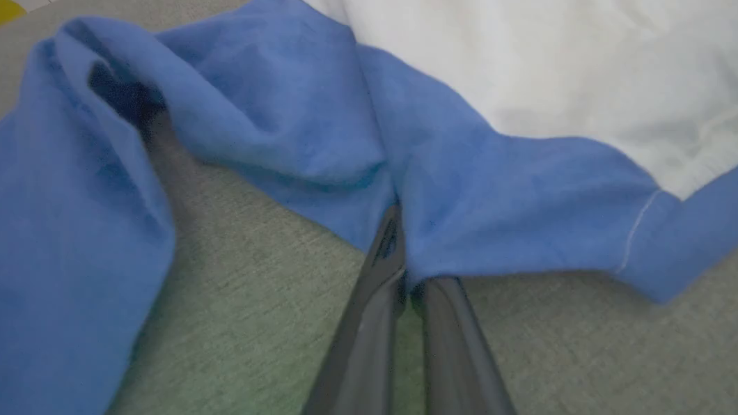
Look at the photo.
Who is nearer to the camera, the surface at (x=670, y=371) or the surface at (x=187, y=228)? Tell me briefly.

The closer one is the surface at (x=670, y=371).

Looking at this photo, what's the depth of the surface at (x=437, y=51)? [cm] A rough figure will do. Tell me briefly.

Somewhere near 13 cm.

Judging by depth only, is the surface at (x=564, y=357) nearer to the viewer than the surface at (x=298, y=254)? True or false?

True.

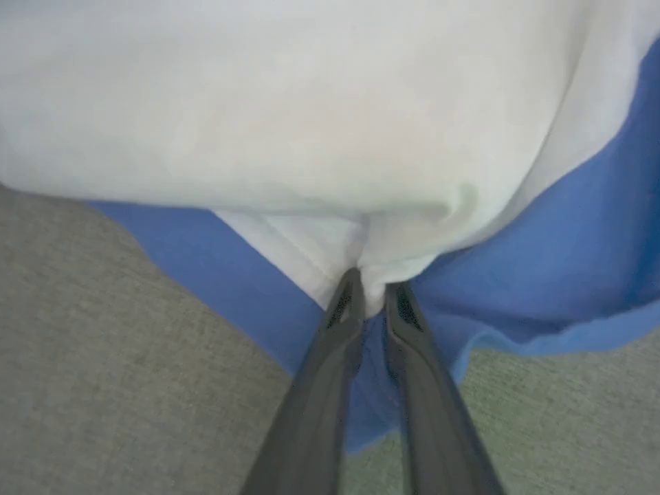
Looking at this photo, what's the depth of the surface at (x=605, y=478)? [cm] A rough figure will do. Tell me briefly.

Somewhere near 9 cm.

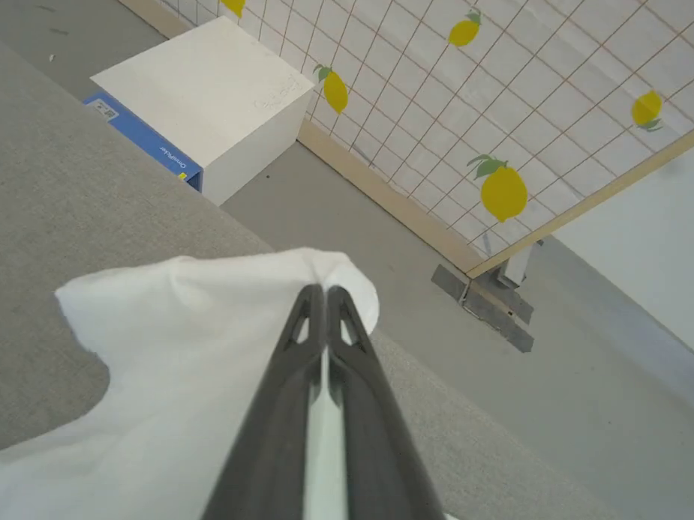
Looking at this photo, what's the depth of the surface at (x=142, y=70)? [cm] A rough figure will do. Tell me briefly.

Somewhere near 56 cm.

